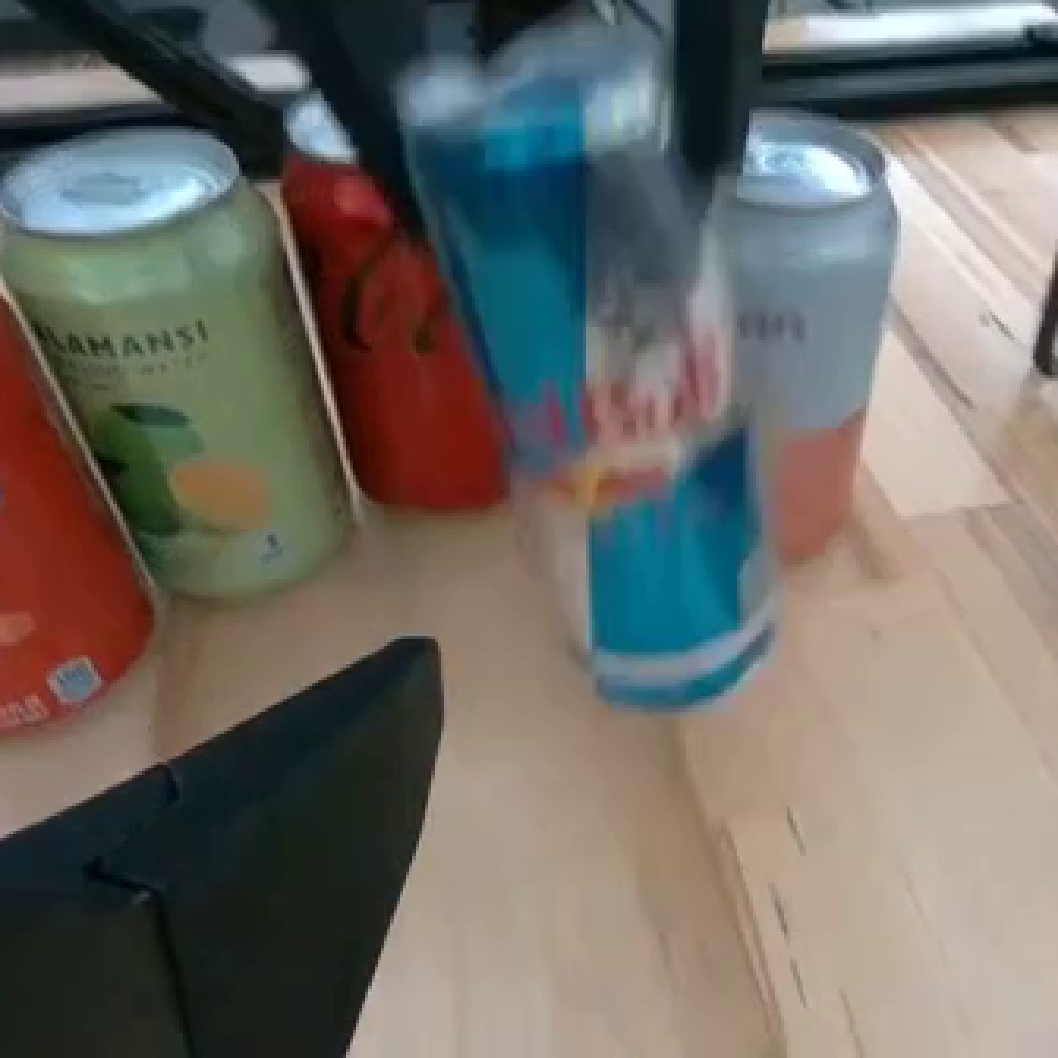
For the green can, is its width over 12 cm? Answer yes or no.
No.
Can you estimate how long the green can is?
13.2 cm.
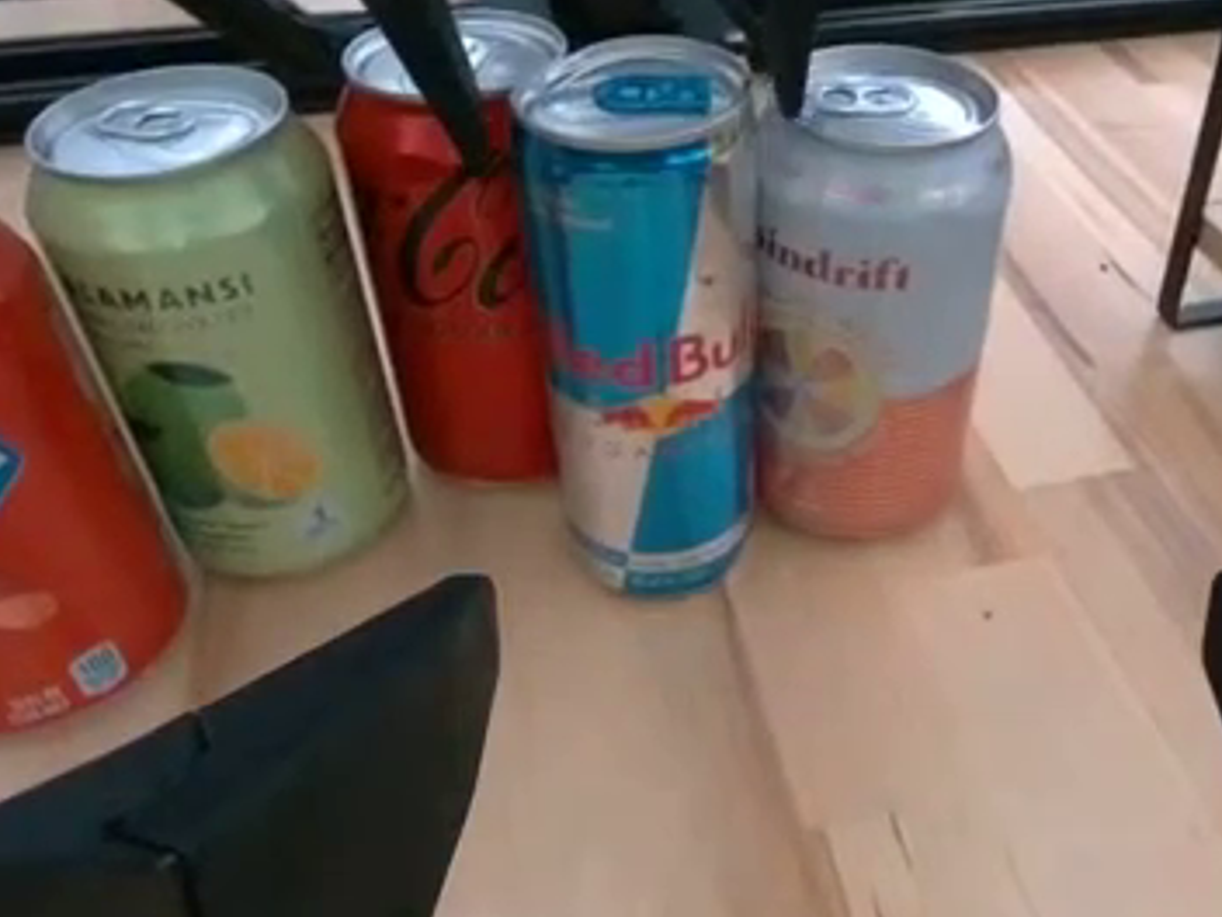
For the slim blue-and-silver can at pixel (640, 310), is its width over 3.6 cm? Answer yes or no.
Yes.
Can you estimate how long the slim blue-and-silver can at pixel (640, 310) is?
14.0 cm.
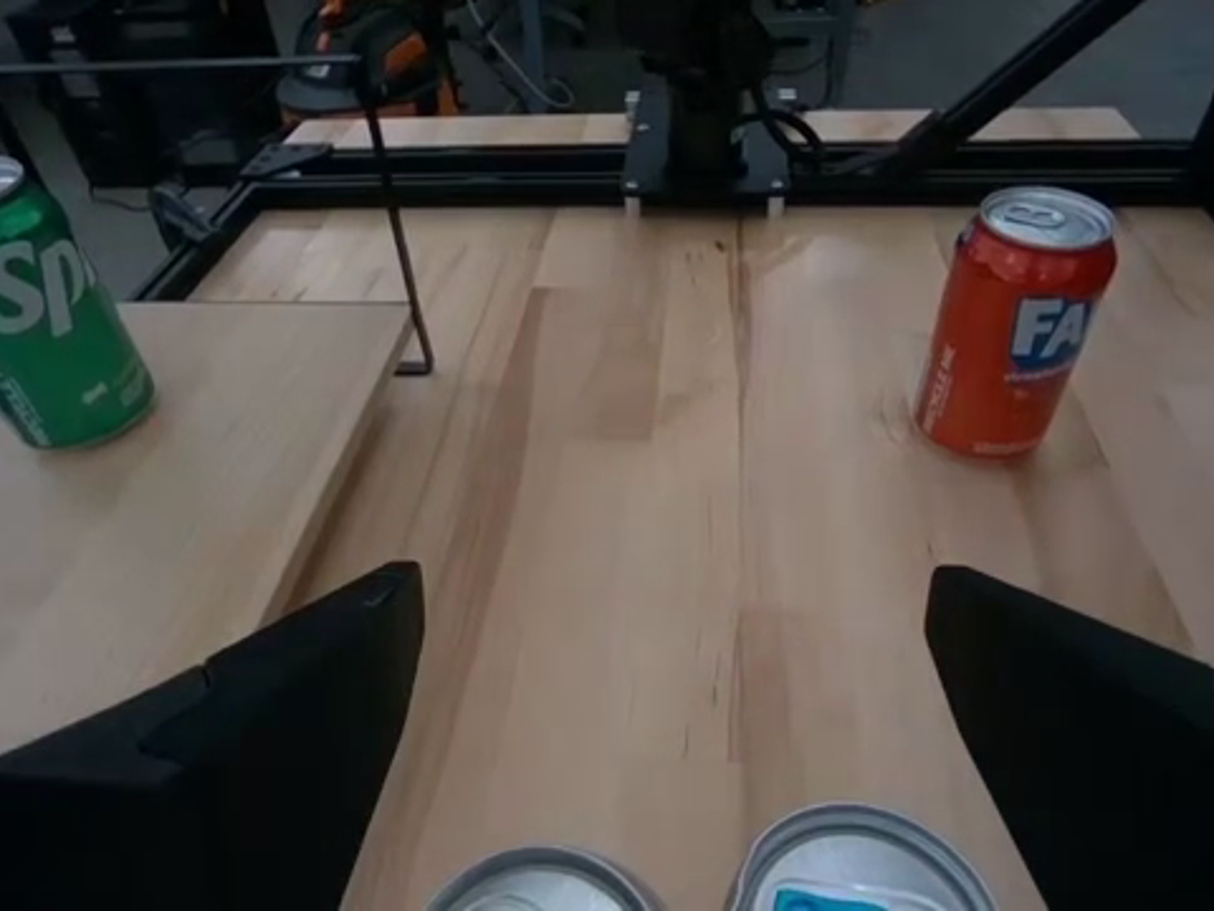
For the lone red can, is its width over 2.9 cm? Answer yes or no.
Yes.
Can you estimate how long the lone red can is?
13.0 cm.
